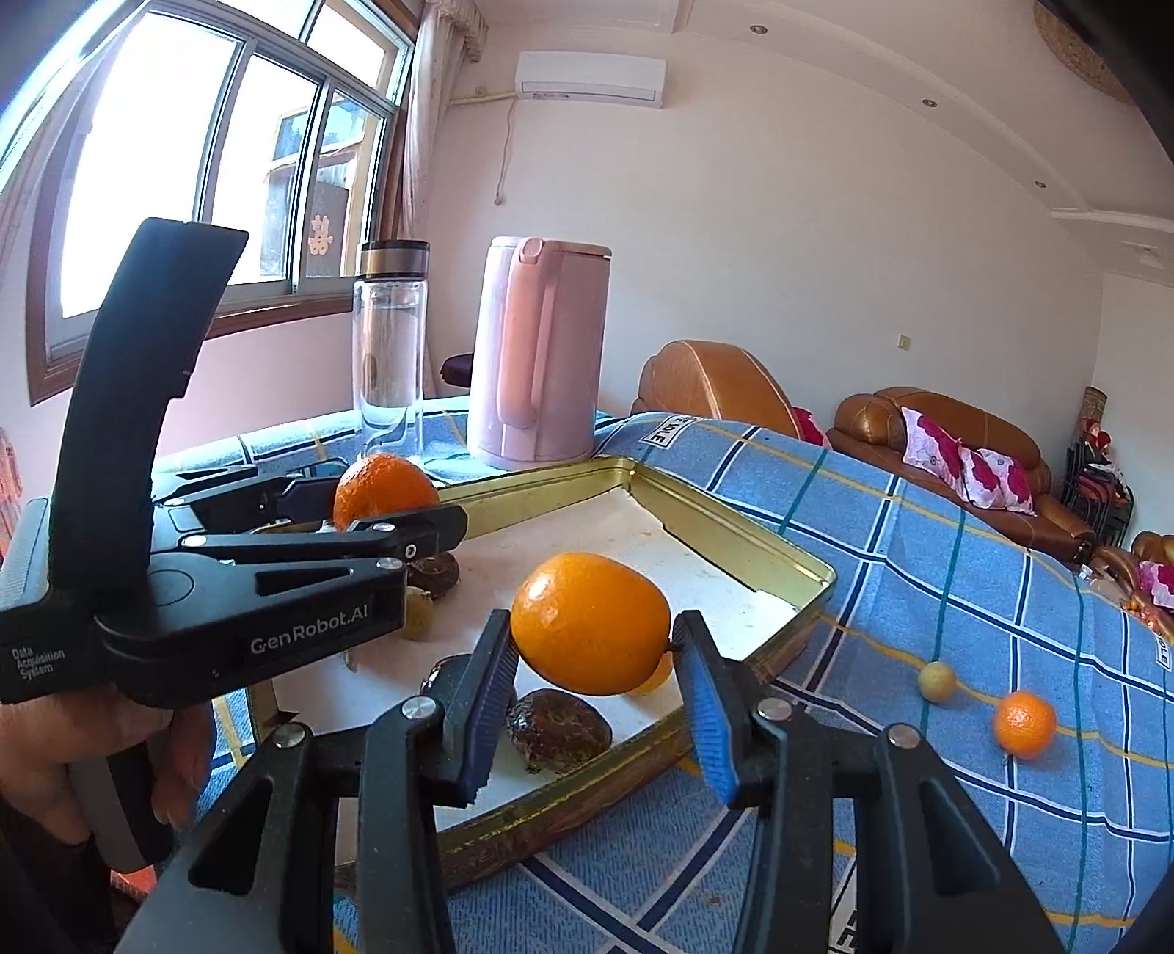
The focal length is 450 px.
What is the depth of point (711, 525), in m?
0.305
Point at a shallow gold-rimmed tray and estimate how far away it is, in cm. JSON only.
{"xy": [760, 591], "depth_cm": 27.7}
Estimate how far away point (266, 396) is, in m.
1.151
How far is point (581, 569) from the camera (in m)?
0.108
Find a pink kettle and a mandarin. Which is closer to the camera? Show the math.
Pink kettle: pixel (544, 296), depth ≈ 32.0 cm
Mandarin: pixel (588, 624), depth ≈ 9.9 cm
Comparison: 9.9 < 32.0
Answer: mandarin
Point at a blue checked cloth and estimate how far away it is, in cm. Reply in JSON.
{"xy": [931, 584], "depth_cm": 27.6}
